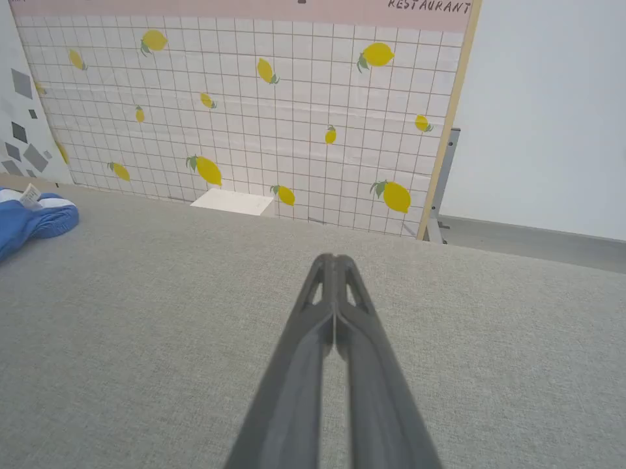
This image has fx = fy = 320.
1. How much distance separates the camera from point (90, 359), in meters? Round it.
0.26 m.
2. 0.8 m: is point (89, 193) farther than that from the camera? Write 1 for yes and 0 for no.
0
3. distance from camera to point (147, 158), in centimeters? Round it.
107 cm.
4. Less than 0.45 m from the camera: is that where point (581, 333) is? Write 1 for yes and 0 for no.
1
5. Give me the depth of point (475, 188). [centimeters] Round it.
102 cm.
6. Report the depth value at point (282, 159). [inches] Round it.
37 in.
